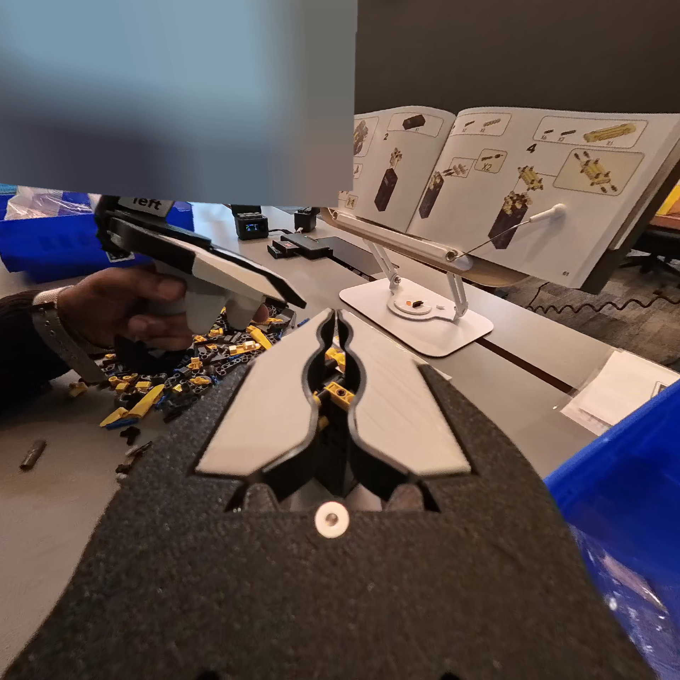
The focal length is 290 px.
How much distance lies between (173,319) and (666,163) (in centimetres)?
38.7

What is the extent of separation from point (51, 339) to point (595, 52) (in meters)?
0.497

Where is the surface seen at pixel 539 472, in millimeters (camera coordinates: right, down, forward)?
(179, 119, 255)

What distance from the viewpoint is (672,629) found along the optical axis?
0.170m

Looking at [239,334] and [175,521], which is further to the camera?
[239,334]

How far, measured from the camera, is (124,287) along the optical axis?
212 millimetres

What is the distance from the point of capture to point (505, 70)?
10.44 inches

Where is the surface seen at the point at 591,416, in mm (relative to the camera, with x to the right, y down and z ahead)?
(276, 84, 313)

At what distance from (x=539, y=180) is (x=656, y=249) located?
1.494 m

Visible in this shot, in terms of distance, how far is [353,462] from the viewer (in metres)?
0.076

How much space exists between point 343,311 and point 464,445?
84 millimetres

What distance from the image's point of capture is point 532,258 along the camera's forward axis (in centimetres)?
25.6

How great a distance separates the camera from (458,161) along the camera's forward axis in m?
0.290

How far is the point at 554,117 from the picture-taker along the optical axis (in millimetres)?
240

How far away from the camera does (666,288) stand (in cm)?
255.0

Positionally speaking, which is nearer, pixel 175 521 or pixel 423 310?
pixel 175 521

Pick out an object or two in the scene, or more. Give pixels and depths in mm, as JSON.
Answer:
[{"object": "white stand", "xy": [415, 323], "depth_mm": 444}, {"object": "paper booklet", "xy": [515, 176], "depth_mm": 260}]
